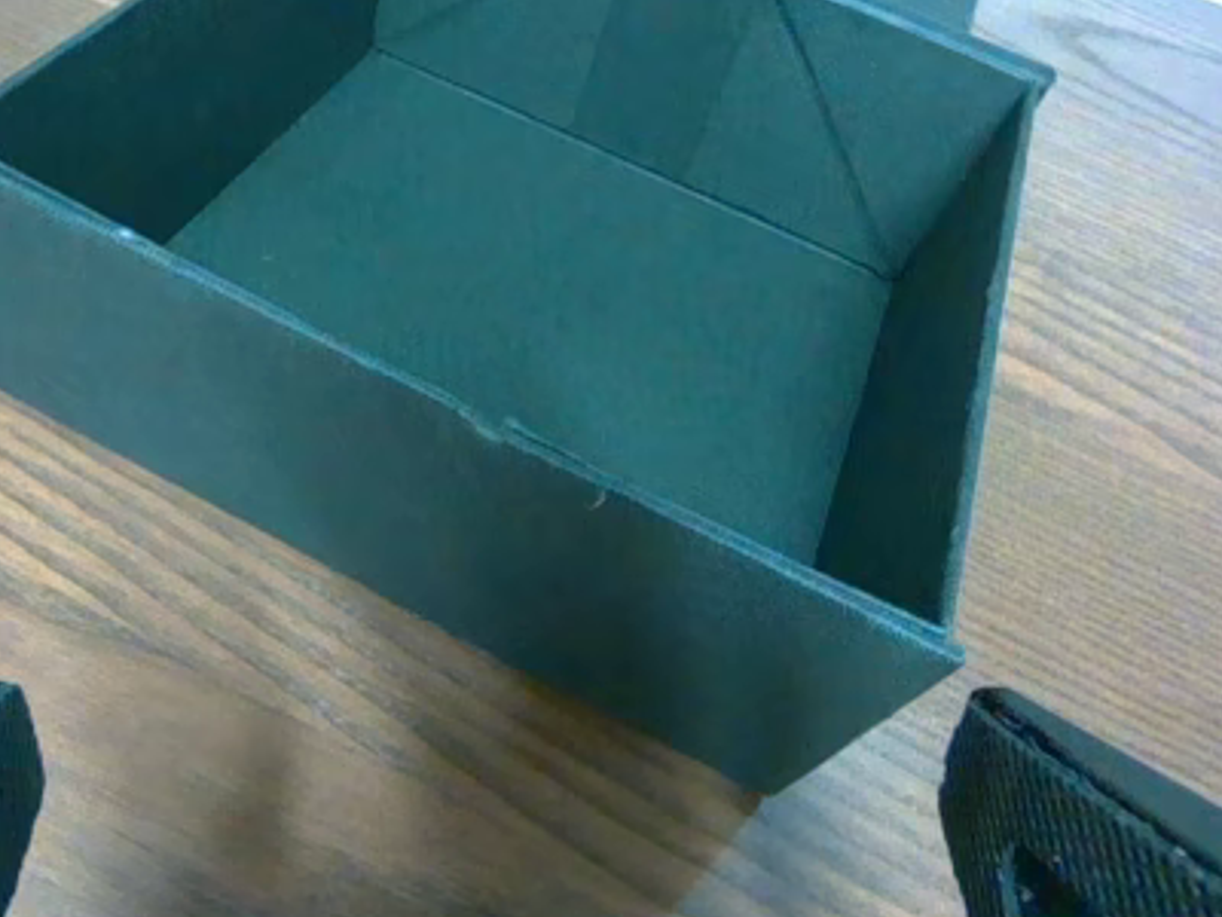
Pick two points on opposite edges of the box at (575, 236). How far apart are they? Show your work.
Actual span ≈ 19.5 cm
Edges: (126, 5), (976, 443)
Span in pixels = √((976 - 126)² + (443 - 5)²) = 956 px
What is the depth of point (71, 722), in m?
0.199
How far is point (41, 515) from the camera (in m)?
0.225
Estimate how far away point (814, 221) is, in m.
0.318
